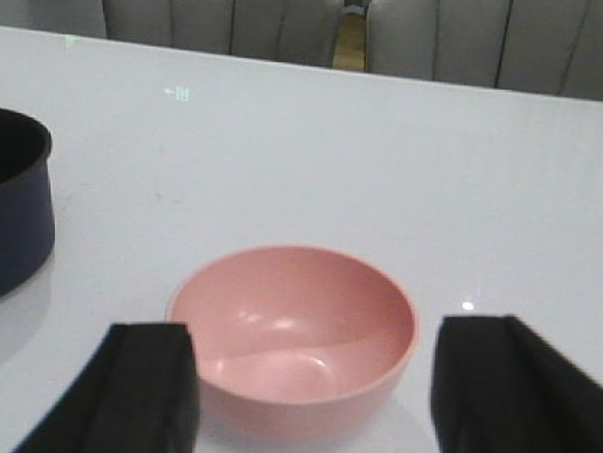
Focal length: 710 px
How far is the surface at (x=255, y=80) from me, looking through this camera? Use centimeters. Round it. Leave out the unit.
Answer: 89
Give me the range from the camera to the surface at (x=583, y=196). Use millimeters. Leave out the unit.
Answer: 656
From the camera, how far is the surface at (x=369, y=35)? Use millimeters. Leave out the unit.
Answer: 1233
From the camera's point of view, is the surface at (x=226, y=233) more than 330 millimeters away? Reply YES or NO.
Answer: YES
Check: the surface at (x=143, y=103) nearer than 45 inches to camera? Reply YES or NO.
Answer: YES
